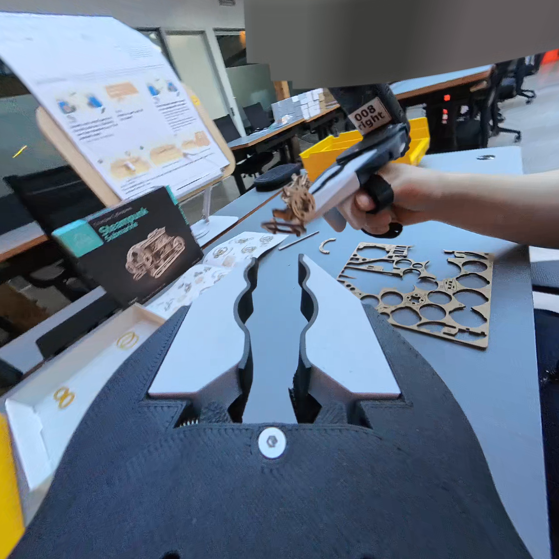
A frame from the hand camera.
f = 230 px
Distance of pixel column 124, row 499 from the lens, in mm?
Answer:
Around 43 mm
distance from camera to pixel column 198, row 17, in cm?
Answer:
Around 412.6 cm
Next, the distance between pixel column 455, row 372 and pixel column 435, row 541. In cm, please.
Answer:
Around 23.2 cm
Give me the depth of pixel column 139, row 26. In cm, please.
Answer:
Around 347.5 cm
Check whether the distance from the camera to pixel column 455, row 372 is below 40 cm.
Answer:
Yes
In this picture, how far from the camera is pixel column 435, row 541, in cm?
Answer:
Around 3.8 cm
